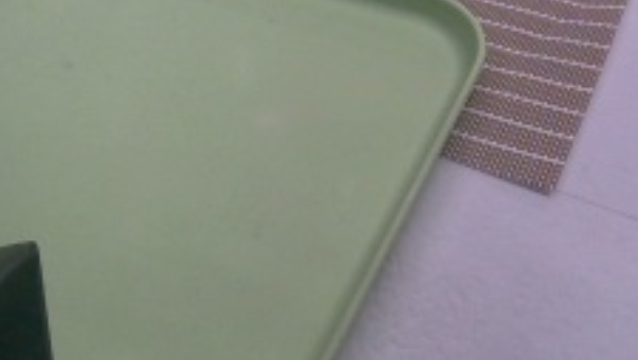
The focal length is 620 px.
In this photo, of the point at x=55, y=262 and the point at x=551, y=43, the one closer to the camera is the point at x=55, y=262.
The z-distance from the camera to the point at x=106, y=214 is 226 mm.
As far as I can tell, the point at x=154, y=89 is 260 mm from the camera.
Looking at the point at x=554, y=233 and the point at x=514, y=72, the camera sits closer to the point at x=554, y=233.
The point at x=77, y=199 sits 231 mm from the camera.
